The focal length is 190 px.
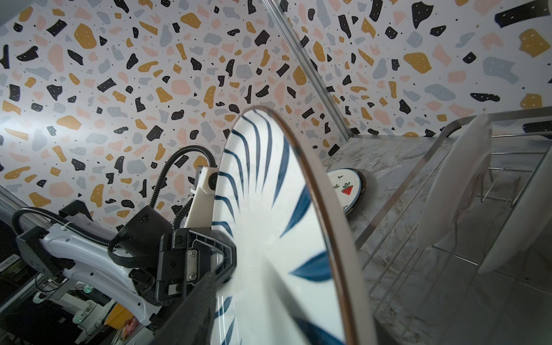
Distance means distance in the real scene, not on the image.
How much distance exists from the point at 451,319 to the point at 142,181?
0.834m

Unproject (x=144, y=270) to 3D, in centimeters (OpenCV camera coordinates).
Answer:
(-19.4, 14.2, 29.3)

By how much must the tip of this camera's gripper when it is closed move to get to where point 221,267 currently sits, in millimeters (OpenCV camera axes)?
(-44, 30, 79)

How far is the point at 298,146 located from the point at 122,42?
839 millimetres

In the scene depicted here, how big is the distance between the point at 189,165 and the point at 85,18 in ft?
1.693

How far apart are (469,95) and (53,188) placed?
3.795 ft

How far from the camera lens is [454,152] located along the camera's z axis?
20.5 cm

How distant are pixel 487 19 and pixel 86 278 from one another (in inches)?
32.70

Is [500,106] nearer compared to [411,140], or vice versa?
[500,106]

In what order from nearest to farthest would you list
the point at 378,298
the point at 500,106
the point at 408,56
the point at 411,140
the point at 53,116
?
the point at 378,298 < the point at 500,106 < the point at 408,56 < the point at 411,140 < the point at 53,116

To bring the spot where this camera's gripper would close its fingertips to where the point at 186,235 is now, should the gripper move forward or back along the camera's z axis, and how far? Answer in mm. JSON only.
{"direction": "forward", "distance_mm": 115}

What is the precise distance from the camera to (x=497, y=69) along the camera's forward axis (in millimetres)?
341

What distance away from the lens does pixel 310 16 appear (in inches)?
23.61

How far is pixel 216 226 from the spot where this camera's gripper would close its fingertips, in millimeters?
145

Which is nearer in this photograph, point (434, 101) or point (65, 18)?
point (434, 101)

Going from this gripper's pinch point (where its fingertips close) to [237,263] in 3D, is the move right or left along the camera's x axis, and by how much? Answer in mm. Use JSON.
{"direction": "left", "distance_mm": 28}

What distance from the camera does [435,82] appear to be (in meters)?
0.434

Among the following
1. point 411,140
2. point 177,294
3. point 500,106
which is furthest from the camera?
point 411,140

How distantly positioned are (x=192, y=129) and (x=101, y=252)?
47.6 cm

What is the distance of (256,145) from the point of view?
4.90 inches

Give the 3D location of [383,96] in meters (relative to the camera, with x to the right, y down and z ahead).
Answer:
(0.333, -0.210, 0.576)

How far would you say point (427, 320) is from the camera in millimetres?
259

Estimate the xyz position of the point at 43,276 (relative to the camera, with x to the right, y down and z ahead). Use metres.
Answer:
(-0.424, 0.183, 0.357)

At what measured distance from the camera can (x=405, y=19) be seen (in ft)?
1.323

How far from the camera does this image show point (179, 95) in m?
0.684

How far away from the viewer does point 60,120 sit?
1.996ft
